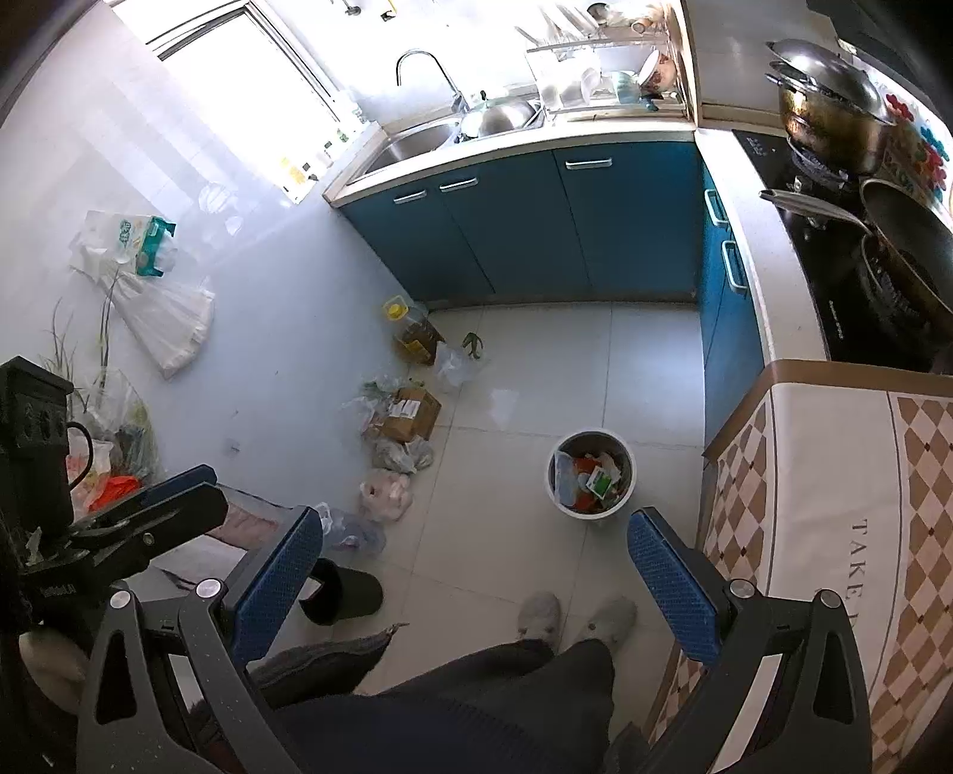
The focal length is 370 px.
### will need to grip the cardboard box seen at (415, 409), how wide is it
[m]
0.187 m.

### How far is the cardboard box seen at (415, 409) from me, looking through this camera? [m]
1.409 m.

